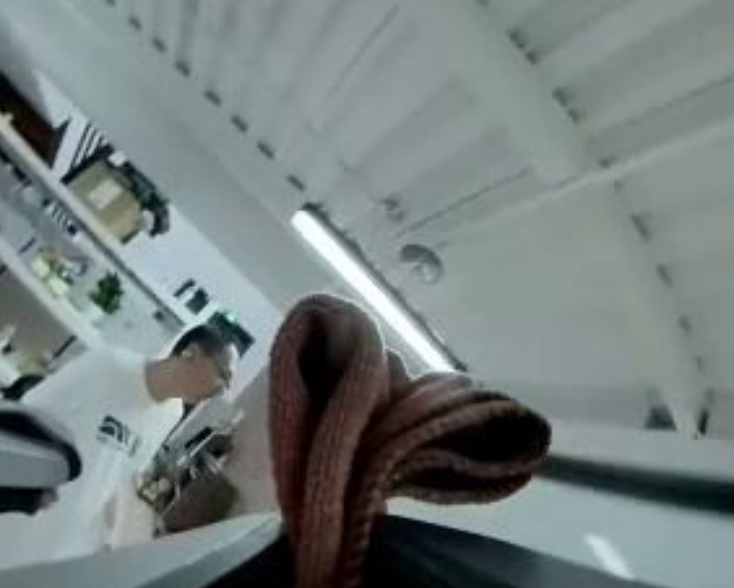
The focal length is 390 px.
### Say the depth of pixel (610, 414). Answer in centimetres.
188.9 centimetres, roughly.

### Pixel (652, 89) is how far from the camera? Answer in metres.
About 0.950 metres from the camera.

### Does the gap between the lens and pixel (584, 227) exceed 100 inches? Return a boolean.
False

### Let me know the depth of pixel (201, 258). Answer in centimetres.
296.8 centimetres.

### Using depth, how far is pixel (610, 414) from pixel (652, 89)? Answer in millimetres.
~1604 millimetres

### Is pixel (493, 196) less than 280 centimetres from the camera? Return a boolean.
True

